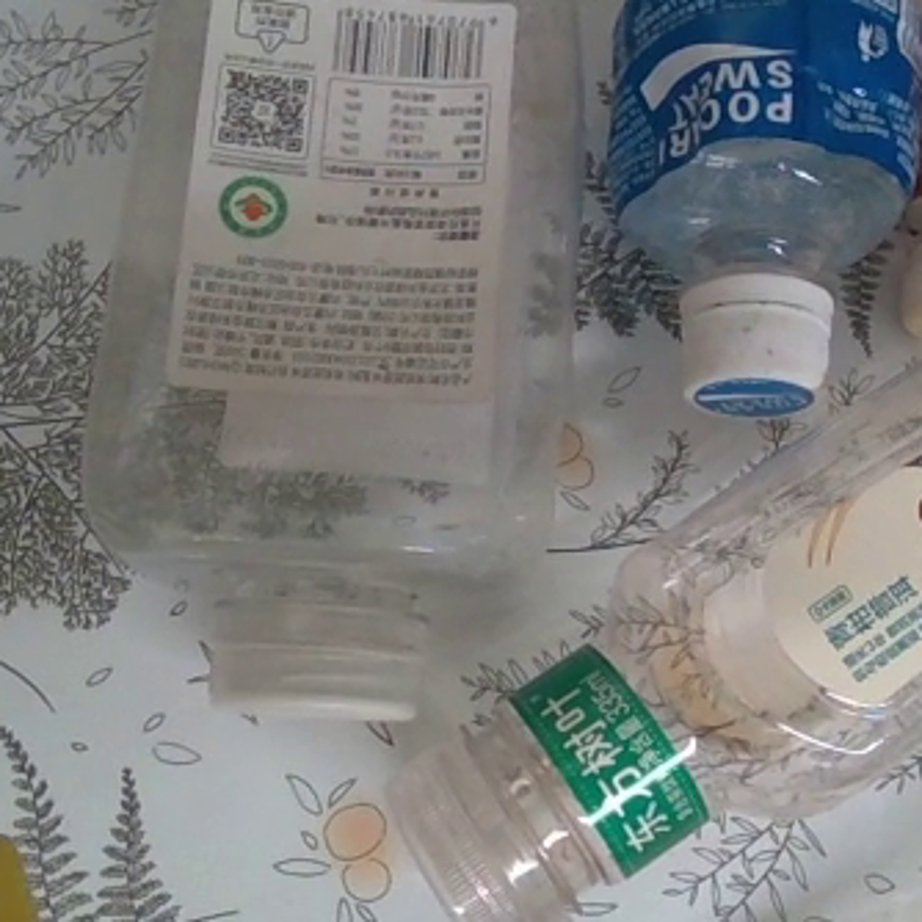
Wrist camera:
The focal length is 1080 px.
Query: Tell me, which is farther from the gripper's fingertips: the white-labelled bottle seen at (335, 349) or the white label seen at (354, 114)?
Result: white label
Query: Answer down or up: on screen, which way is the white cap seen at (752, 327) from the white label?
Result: down
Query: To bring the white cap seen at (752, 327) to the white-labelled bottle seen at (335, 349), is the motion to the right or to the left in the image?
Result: left
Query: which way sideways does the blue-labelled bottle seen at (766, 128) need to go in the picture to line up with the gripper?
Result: left
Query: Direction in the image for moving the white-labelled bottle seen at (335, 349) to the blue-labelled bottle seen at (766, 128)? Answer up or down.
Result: up
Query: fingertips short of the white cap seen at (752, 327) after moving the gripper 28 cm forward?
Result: no
